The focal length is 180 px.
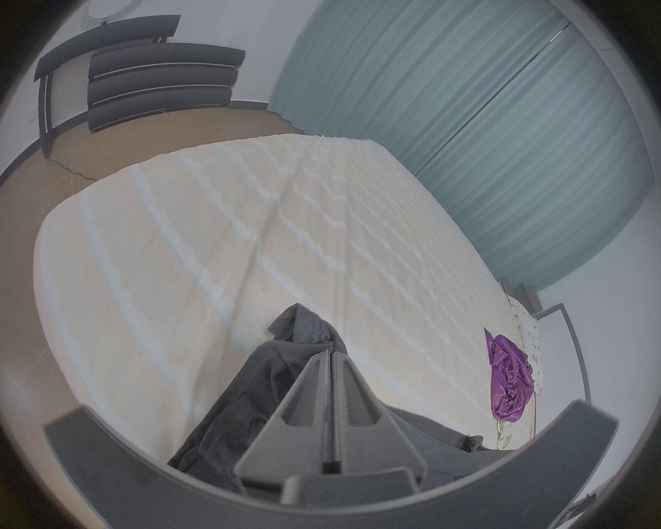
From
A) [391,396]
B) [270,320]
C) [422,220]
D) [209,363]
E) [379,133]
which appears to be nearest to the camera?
[209,363]

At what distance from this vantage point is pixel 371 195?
46.8cm

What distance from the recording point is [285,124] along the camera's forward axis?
1548 mm

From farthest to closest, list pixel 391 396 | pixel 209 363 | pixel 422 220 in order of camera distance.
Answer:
pixel 422 220
pixel 391 396
pixel 209 363

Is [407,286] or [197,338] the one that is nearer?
[197,338]

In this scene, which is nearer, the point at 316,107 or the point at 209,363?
the point at 209,363

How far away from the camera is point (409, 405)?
0.20 m

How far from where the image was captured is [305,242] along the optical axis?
0.840ft

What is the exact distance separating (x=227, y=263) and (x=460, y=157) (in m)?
1.62

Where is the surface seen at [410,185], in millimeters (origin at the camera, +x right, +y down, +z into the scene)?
(414, -404, 822)

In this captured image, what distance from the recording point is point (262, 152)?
11.96 inches

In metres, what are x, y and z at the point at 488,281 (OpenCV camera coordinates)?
(0.945, 0.101, 0.851)

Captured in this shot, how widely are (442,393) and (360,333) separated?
216 mm

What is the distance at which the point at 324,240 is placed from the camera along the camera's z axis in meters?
0.28

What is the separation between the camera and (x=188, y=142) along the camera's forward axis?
2.619ft

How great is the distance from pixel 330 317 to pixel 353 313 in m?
0.04

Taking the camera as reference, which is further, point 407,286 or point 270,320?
point 407,286

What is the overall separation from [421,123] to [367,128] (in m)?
0.45

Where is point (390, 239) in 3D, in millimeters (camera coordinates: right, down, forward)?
(138, -58, 393)

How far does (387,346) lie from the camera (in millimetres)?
239

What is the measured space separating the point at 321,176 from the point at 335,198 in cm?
6.9

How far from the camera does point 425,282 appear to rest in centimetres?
38.4

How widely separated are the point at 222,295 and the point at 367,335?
185mm
